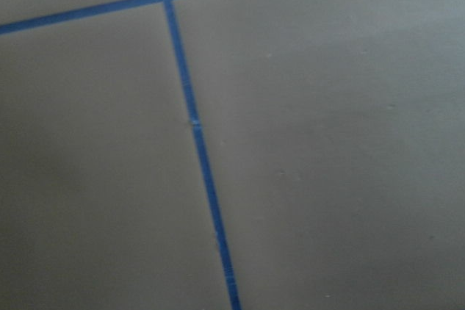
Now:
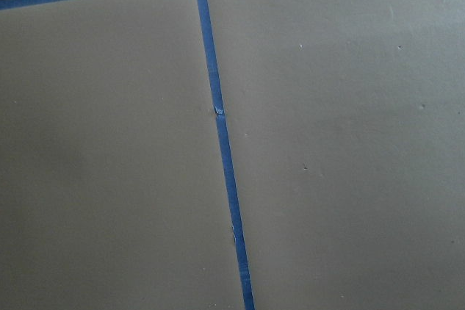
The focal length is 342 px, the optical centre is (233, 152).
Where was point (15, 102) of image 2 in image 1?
[2, 125]
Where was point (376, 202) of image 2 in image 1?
[353, 201]
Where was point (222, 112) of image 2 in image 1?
[197, 122]
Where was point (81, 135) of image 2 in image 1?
[65, 153]
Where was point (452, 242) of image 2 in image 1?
[432, 236]
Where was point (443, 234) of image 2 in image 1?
[421, 229]
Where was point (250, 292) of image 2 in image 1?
[235, 296]
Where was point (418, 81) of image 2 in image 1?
[385, 83]
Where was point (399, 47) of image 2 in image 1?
[364, 51]
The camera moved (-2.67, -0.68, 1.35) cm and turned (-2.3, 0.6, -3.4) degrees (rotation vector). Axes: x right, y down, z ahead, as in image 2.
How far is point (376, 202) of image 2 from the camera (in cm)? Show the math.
Match in image 1: (353, 201)
Lens distortion: small
Without the rotation = (353, 201) rotated by (2.3, -0.6, 3.4) degrees = (346, 194)
Shift in x = 346 - 376 = -30 px
Pixels from centre = 346 - 233 = 113 px
Depth = (focal length · move right - pixels from centre · move ahead) / shift = (342 · (-2.67) - 113 · 1.35) / (-30) = (-913.14 - 152.55) / (-30) = -1065.69 / (-30) = 35.5 cm
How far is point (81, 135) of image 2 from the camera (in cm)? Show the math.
Match in image 1: (65, 153)
Lens distortion: small
Without the rotation = (65, 153) rotated by (2.3, -0.6, 3.4) degrees = (61, 129)
Shift in x = 61 - 81 = -20 px
Pixels from centre = 61 - 233 = -172 px
Depth = (focal length · move right - pixels from centre · move ahead) / shift = (342 · (-2.67) - (-172) · 1.35) / (-20) = (-913.14 - (-232.2)) / (-20) = -680.94 / (-20) = 34.0 cm
